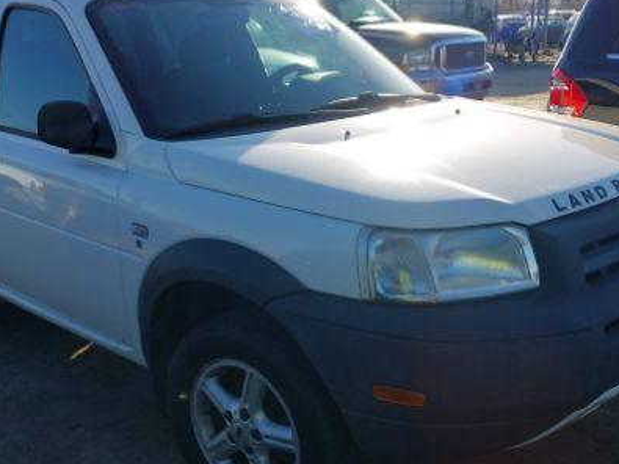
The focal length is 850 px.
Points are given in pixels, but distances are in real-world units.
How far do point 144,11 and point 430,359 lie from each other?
2.08m

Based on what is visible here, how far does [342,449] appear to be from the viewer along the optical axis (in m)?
2.70

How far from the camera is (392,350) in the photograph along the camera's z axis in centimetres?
241

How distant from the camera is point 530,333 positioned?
244 cm

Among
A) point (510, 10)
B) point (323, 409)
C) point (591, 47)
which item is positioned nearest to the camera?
point (323, 409)

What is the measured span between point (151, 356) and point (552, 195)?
1.60m

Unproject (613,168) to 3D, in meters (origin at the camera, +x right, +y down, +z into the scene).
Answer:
(1.07, -0.22, 3.08)

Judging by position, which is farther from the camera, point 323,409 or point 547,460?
point 547,460

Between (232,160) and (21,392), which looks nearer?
(232,160)

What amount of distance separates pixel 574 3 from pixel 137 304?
4422 cm

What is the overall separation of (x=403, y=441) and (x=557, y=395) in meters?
0.46

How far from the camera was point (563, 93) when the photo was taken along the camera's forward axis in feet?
18.2

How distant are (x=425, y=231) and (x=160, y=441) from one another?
1.82 metres

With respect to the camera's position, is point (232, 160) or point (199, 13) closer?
point (232, 160)

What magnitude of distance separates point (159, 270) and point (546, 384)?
4.49 ft

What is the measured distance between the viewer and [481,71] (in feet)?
37.0

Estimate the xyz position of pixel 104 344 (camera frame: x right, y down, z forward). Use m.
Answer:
(-0.88, 0.48, 3.61)

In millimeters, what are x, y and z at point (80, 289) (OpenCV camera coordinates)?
(-969, 242, 3572)

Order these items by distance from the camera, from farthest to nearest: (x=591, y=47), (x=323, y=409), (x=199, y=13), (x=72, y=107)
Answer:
(x=591, y=47), (x=199, y=13), (x=72, y=107), (x=323, y=409)

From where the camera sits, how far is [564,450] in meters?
3.54

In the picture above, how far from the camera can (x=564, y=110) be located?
5.60 meters

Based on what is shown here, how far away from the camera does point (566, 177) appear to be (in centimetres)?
287

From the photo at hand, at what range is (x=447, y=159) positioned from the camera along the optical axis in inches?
115
